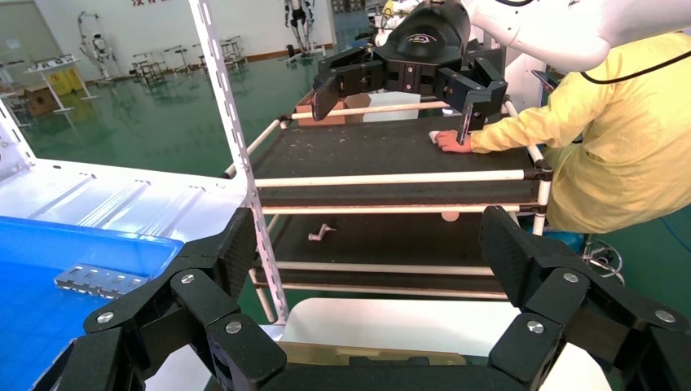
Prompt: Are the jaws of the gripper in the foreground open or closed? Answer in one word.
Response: Open

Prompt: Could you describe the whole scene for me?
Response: A black gripper looks out over a rack with dark shelves and pale tube rails, with a blue bin on a white surface to the left. Another robot arm with a black gripper hangs over the rack, and a person in yellow clothing is reaching onto the top shelf. Behind them is a room with a shiny green floor, some tables and stools, and what look like humanoid robots near the wall.

Prompt: How far back from the lens is the spot at pixel (x=92, y=225)? Give it in metres. Tell me briefly.
Response: 0.61 metres, roughly.

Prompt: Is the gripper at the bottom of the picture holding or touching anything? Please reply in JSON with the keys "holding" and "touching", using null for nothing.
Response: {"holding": null, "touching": null}

Prompt: How far is the perforated strip at (x=101, y=279) located from the spot at pixel (x=95, y=57)? Give it in metres. Tell me briefly.
Response: 7.38 metres or so.

